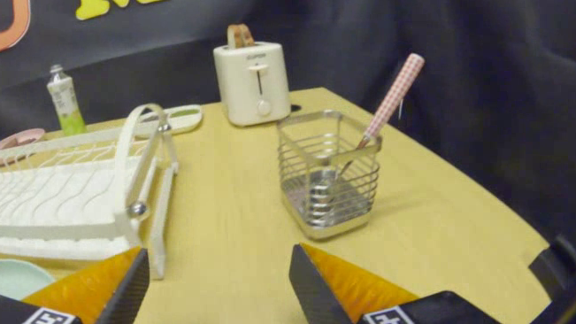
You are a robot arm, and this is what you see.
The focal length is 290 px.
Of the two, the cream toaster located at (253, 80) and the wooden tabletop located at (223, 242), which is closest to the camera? The wooden tabletop
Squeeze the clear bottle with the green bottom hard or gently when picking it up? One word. Gently
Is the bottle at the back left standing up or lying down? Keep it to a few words Standing upright
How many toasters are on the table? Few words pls Just one
